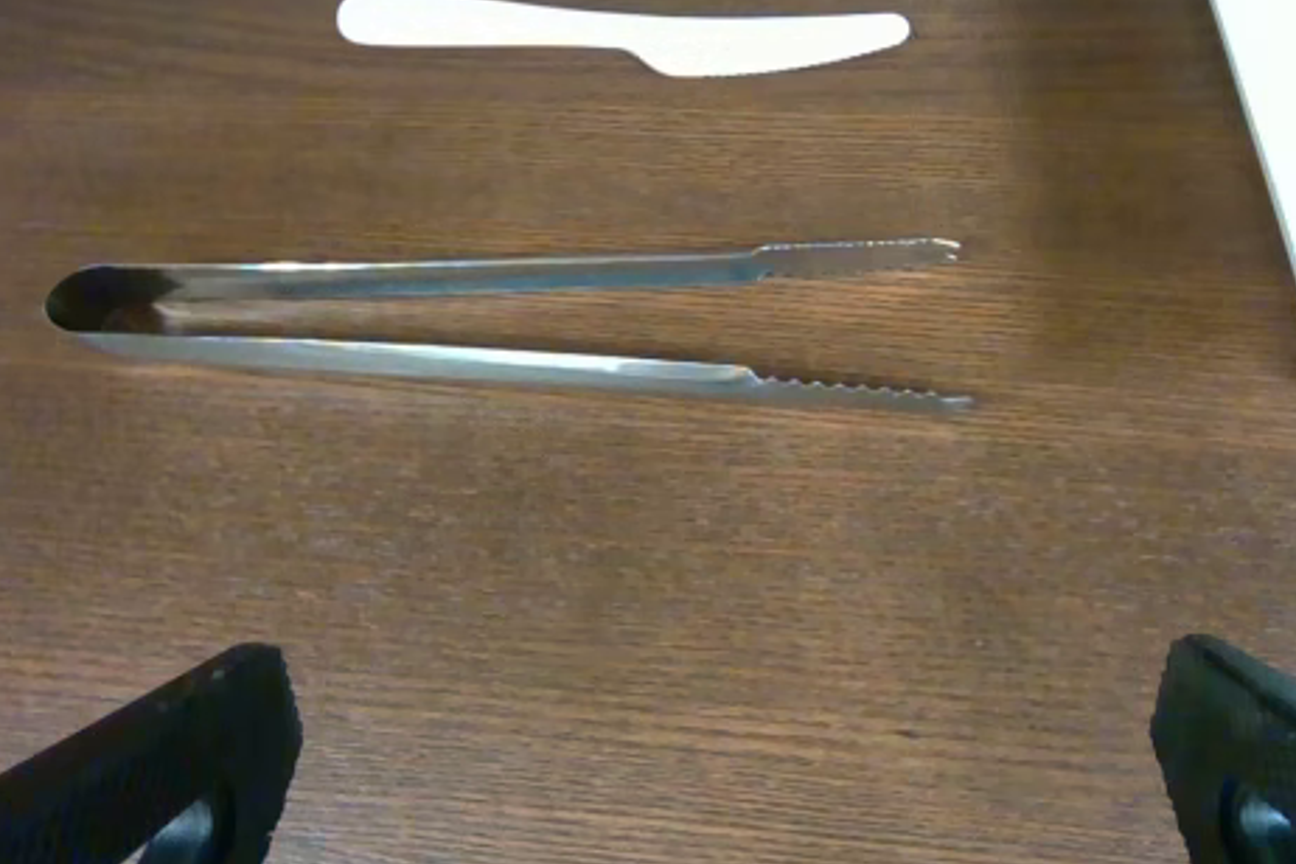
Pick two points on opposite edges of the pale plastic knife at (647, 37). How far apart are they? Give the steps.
Actual size ≈ 16.9 cm
Endpoints: (337, 21), (872, 50)
Apparent size = √((872 − 337)² + (50 − 21)²) = 536 px
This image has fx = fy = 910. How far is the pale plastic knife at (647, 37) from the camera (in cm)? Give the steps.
Depth = focal length × actual size / apparent size = 910 × 16.9 / 536 = 28.7 cm
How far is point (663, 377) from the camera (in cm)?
21.9
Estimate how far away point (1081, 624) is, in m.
0.185
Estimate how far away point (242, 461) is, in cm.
22.1
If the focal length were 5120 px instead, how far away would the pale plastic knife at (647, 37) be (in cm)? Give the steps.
Depth = focal length × actual size / apparent size = 5120 × 16.9 / 536 = 161.4 cm
